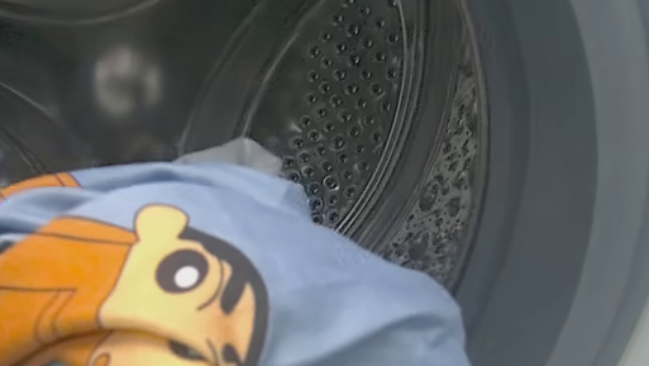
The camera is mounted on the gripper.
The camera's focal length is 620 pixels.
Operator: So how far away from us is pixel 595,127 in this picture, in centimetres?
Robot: It's about 16.8 centimetres away.
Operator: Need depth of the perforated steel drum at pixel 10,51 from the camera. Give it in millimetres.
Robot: Maybe 386 millimetres.
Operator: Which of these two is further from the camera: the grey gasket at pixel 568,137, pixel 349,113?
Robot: pixel 349,113
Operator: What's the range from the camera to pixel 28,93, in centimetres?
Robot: 39.9 centimetres, roughly.
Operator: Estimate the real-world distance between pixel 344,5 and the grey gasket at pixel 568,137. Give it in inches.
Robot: approx 10.2 inches
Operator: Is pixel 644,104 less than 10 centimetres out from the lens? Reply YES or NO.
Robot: NO
